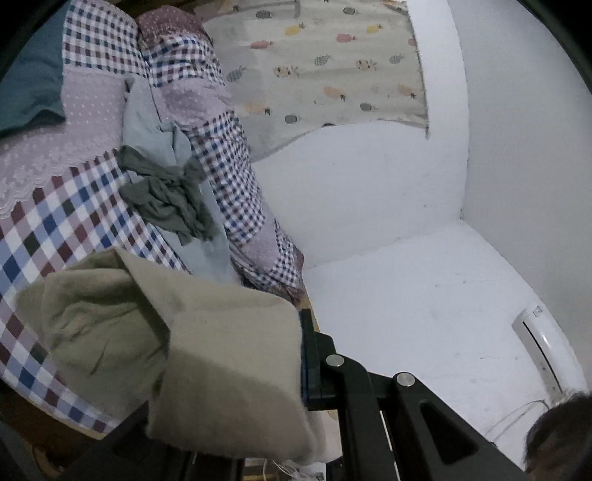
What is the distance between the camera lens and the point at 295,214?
1674mm

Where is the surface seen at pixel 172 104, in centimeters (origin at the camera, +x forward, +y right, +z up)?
(65.0, -46.4, 59.2)

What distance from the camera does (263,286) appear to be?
139.6 centimetres

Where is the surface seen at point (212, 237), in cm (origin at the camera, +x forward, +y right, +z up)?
(85.6, -31.0, 7.5)

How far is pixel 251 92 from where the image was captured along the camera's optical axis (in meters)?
1.113

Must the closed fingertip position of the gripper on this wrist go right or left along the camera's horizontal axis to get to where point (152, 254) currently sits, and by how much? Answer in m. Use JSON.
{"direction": "left", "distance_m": 0.340}

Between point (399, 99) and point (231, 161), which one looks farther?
point (399, 99)

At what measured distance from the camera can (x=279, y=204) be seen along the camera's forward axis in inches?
62.75

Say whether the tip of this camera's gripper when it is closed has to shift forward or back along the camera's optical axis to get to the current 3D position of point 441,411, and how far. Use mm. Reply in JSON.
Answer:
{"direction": "back", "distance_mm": 84}

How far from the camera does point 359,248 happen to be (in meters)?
2.031

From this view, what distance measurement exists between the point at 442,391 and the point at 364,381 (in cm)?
145.9

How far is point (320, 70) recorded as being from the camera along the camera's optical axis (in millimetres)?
1097

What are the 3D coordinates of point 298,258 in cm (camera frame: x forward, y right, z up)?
(169.0, 5.4, -1.5)

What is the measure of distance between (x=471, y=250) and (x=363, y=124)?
157.0 centimetres

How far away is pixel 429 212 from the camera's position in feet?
6.393

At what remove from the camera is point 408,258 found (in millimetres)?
1862

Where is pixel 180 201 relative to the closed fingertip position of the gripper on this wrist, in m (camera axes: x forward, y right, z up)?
(0.494, -0.340, 0.204)

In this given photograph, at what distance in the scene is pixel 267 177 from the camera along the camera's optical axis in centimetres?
146.3

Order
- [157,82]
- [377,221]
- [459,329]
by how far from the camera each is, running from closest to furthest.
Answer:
[157,82]
[459,329]
[377,221]

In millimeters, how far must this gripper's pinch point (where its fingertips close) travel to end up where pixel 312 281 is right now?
1799

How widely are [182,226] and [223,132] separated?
1.661 feet

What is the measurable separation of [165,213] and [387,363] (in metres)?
1.401

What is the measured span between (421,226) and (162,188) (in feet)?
7.420

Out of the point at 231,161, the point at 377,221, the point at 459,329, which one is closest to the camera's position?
the point at 231,161

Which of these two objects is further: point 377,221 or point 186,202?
point 377,221

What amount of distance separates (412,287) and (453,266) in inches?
19.65

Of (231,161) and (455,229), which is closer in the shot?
(231,161)
